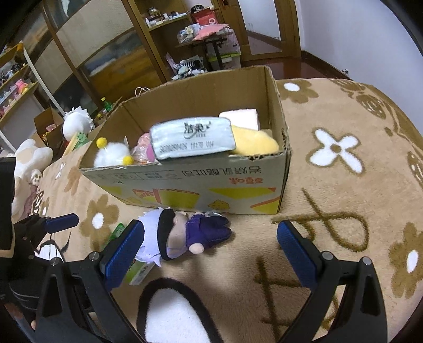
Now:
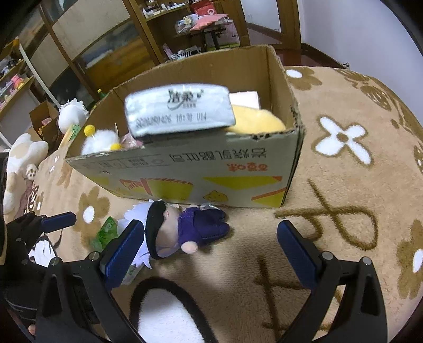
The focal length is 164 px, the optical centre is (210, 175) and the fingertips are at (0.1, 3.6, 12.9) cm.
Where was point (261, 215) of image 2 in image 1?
[259, 221]
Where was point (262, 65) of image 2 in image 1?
[261, 85]
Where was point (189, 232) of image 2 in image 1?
[196, 235]
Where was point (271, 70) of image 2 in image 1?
[269, 89]
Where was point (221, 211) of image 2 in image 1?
[223, 218]
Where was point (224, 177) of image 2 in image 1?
[226, 188]
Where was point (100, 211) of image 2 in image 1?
[109, 217]
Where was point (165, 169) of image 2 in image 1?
[176, 181]
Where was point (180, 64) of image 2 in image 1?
[186, 82]
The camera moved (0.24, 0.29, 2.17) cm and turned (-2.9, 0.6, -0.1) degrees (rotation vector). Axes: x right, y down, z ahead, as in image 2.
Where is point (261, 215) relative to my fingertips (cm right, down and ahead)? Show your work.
In image 1: (259, 221)
Lens distortion: small
Without the rotation = (259, 221) rotated by (2.9, -0.6, 0.1) degrees = (256, 212)
Shift in x = 256 − 261 = -5 px, too small to triangulate
Estimated depth ≈ 15.8 cm
Right of the camera ≈ 5.1 cm
Down from the camera ≈ 4.2 cm
Offset = (right, down, depth) − fingertips = (5.1, 4.2, 15.8) − (0.1, 3.6, 12.9) = (5.0, 0.6, 2.9) cm
Between the fingers? no
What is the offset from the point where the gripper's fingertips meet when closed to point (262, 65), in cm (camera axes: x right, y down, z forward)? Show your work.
In image 1: (261, 85)
Lens distortion: too large to triangulate
Estimated depth ≈ 15.0 cm
Right of the camera ≈ 6.0 cm
Down from the camera ≈ -12.7 cm
Offset = (right, down, depth) − fingertips = (6.0, -12.7, 15.0) − (0.1, 3.6, 12.9) = (5.9, -16.3, 2.1) cm
Between the fingers? no
